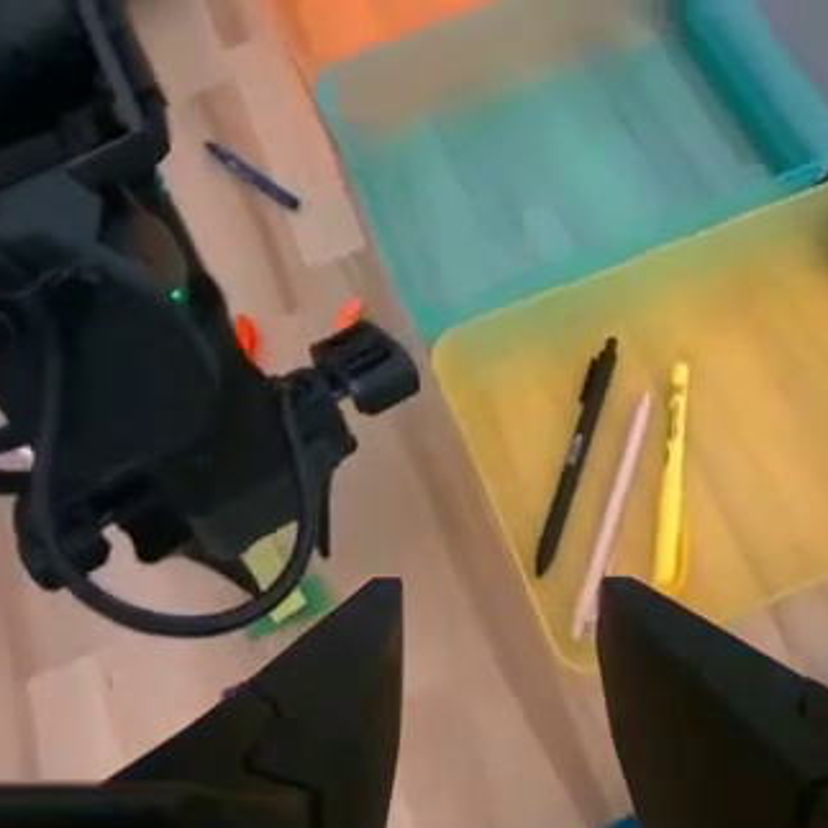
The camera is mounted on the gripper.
Prompt: Could you check whether the gripper is right or left of the dark pen at (x=578, y=452) in this image?
a) left
b) right
Response: a) left

Prompt: Would the fingertips overshoot the level of the dark pen at (x=578, y=452) were the gripper moved 100 mm forward along its axis?
a) No
b) Yes
Response: a) No

